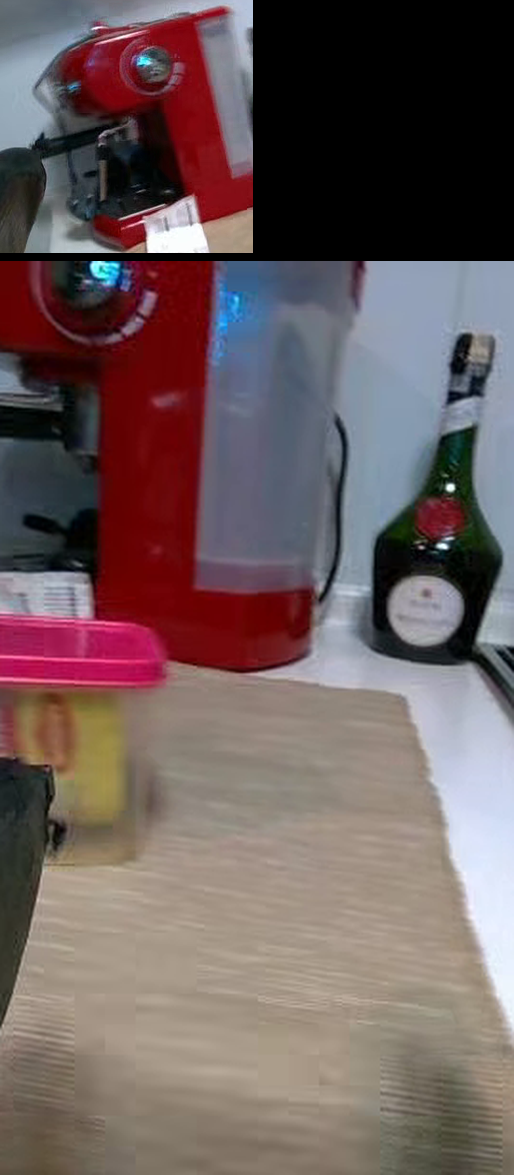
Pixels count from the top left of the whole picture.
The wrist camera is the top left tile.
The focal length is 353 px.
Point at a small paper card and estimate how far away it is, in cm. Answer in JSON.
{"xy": [173, 235], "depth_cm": 43.1}
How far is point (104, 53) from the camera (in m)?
0.416
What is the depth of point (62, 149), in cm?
50.5
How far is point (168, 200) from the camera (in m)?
0.462
